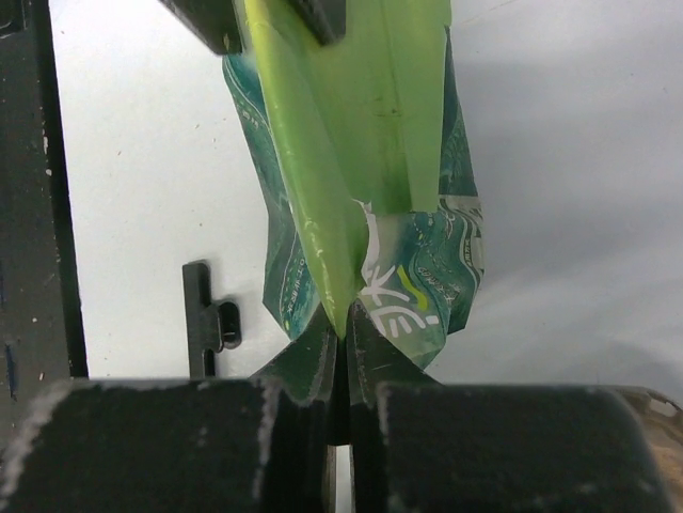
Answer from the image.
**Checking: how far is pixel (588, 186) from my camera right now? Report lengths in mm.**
About 279 mm.

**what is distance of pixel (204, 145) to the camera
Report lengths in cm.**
About 34 cm.

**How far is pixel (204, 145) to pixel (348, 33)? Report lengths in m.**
About 0.23 m.

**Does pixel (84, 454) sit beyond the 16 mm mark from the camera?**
Yep.

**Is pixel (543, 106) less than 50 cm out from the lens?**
Yep.

